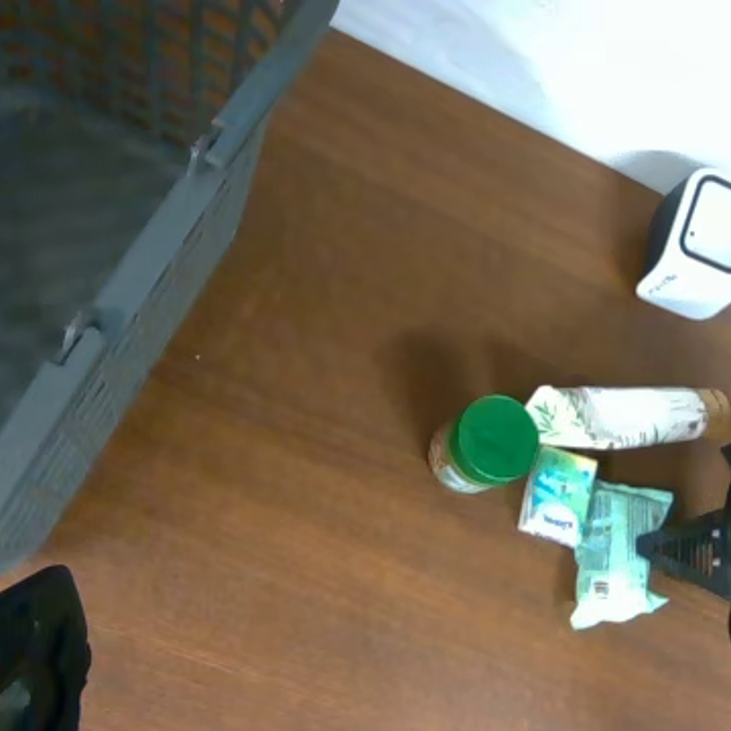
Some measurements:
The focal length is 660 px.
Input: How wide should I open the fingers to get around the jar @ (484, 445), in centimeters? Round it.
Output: Maybe 6 cm.
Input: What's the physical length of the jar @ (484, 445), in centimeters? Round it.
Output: I'd guess 9 cm.
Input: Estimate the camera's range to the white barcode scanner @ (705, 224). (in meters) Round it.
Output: Roughly 0.64 m.
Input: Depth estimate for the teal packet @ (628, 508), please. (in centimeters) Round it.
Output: Its depth is about 56 cm.
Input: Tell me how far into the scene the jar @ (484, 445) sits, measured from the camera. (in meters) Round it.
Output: That's 0.50 m.
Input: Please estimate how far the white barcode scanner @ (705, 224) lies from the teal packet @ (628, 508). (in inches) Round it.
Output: That's roughly 11 in.
